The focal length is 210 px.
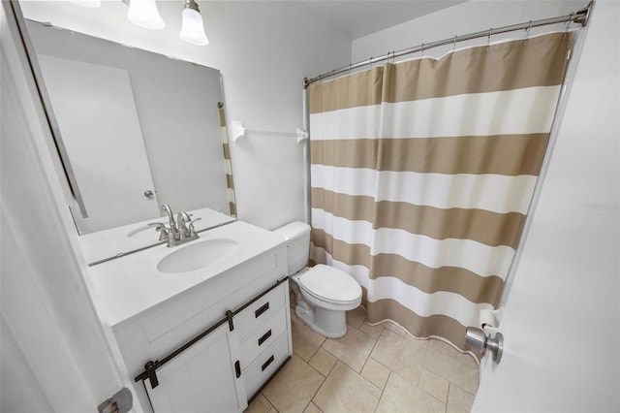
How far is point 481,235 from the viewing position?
1180mm

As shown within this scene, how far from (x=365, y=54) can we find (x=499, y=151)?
1.52m

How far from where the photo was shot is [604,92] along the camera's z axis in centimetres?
28

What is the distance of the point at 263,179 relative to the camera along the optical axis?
157 centimetres

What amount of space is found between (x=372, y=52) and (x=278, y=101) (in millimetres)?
1082

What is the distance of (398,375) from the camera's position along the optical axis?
1.28m

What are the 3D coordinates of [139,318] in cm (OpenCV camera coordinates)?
(-54, 35, 65)

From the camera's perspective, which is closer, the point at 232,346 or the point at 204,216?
the point at 232,346

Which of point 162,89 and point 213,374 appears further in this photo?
point 162,89

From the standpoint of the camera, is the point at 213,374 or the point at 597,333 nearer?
the point at 597,333

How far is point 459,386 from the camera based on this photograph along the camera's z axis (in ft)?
4.00

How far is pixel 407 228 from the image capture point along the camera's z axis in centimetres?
140

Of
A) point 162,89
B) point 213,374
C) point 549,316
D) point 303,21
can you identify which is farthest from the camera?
point 303,21

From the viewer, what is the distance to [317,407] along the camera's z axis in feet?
3.70

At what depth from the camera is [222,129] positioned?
1.29 m

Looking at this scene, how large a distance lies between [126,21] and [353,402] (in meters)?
2.17

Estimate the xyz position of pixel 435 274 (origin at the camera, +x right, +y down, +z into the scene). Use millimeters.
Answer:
(818, 446, 1355)

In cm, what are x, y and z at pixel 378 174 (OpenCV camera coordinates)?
(45, -21, 138)

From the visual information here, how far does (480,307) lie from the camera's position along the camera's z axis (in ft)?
4.20

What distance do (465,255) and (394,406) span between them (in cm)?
93

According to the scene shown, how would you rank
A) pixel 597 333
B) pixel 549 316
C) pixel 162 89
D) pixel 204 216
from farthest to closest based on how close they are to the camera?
pixel 204 216 > pixel 162 89 > pixel 549 316 > pixel 597 333

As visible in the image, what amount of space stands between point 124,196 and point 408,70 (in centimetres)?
165

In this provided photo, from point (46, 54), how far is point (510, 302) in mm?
1736
